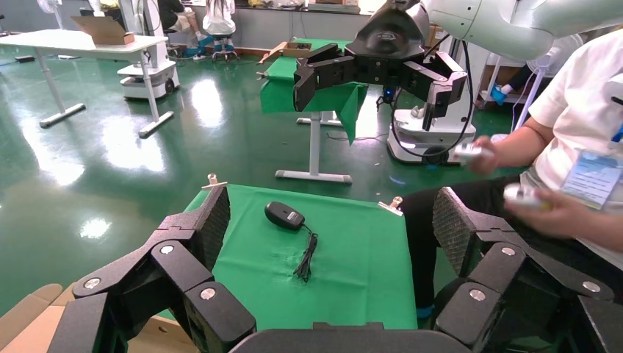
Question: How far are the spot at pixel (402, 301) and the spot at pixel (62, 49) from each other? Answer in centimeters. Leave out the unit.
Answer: 298.2

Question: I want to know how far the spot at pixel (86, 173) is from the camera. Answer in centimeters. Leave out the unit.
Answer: 231.4

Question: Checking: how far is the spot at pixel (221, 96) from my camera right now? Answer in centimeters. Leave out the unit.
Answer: 370.1

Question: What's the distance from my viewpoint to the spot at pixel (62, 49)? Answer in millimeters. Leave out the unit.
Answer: 2393

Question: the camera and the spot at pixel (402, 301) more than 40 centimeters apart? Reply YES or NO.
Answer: YES

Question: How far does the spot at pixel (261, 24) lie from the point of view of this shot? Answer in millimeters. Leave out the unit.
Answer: 4989

